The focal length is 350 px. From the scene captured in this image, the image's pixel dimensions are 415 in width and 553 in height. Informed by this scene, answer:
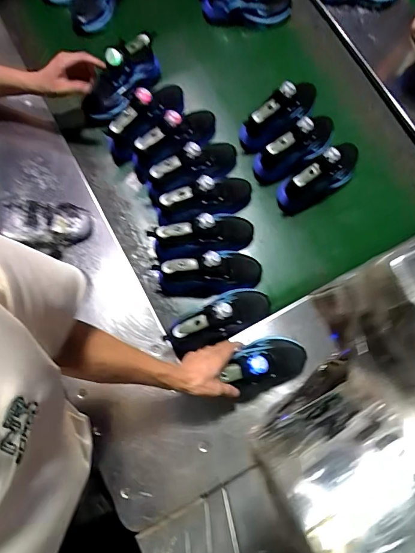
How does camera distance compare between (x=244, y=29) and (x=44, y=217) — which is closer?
(x=44, y=217)

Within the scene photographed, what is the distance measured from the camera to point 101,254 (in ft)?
2.672

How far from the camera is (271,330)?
0.796m

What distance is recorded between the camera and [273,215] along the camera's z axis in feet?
2.943

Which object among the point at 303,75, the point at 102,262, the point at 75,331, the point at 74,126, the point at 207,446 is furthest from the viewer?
the point at 303,75

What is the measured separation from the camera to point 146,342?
76.1 centimetres

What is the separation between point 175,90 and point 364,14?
0.540 m

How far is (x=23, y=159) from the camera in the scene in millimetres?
852

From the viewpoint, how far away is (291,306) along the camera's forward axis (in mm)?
781

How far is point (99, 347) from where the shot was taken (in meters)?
0.476

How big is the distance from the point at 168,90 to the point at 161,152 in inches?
8.21

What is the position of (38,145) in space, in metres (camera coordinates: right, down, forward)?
(-0.420, -0.325, 0.870)

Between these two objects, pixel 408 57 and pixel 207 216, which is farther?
pixel 408 57

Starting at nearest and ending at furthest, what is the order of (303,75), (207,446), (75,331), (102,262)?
(75,331), (207,446), (102,262), (303,75)

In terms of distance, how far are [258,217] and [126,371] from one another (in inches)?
21.05

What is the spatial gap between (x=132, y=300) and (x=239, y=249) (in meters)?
0.277

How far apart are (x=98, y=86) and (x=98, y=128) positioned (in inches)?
5.44

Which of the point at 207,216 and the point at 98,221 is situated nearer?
the point at 207,216

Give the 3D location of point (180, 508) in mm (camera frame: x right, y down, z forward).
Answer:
(-53, 462, 699)

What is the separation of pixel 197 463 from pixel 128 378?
30.2 centimetres

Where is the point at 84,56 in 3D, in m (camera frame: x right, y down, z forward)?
(-0.247, -0.440, 0.702)

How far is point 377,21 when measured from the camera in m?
0.972

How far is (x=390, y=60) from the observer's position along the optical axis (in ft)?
3.619
